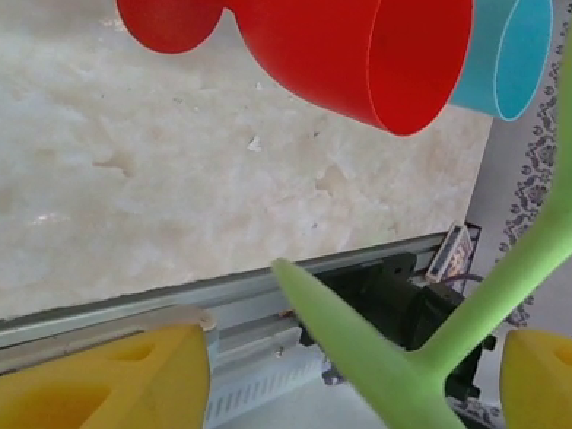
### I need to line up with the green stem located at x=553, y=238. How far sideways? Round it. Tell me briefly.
About 4cm right, I think.

